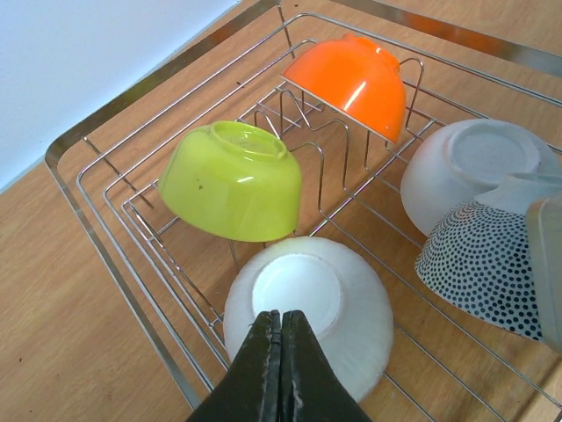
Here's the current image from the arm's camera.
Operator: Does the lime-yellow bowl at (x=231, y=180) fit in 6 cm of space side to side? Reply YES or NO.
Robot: NO.
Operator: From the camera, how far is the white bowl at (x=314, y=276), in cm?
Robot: Roughly 20.2 cm.
